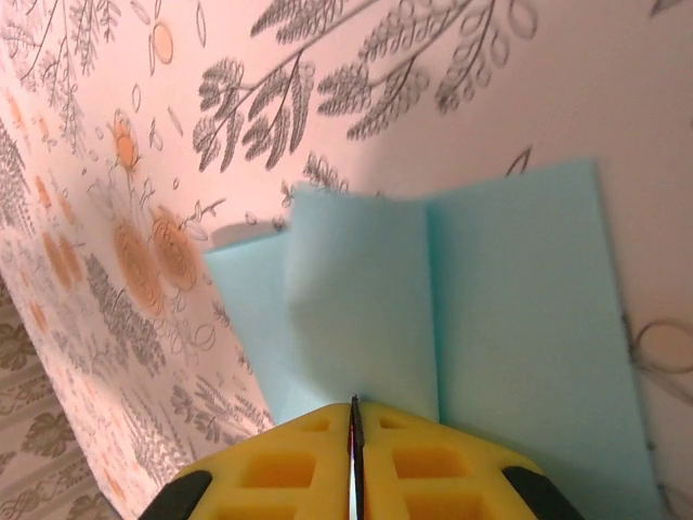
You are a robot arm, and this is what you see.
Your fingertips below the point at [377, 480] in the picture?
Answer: No.
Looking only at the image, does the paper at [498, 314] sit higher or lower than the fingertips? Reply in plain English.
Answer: The paper at [498, 314] is higher in the image.
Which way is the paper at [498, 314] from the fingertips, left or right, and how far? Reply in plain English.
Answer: Maybe 2.2 cm right.
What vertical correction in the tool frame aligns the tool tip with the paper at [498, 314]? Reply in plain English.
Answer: Roughly 3.6 cm up.
